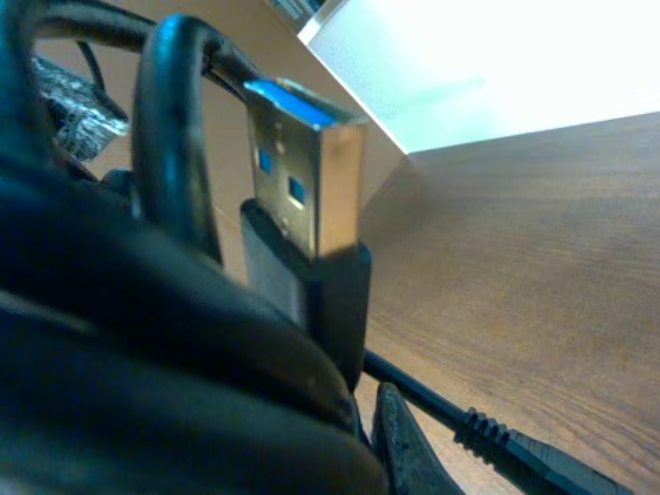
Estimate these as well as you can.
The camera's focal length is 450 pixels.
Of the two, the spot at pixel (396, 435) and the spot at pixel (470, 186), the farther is the spot at pixel (470, 186).
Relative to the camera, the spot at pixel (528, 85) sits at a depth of twenty-six inches.
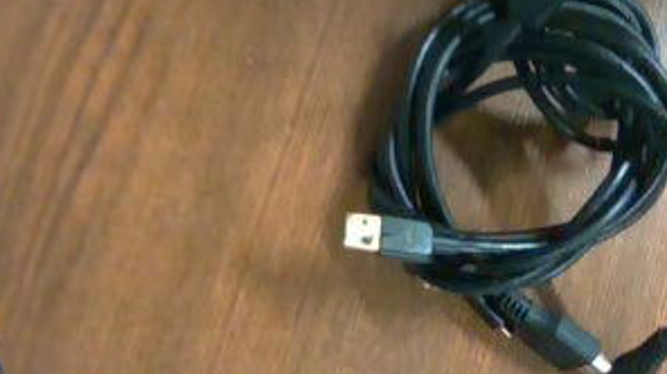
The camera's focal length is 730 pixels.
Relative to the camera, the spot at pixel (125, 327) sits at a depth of twelve inches.
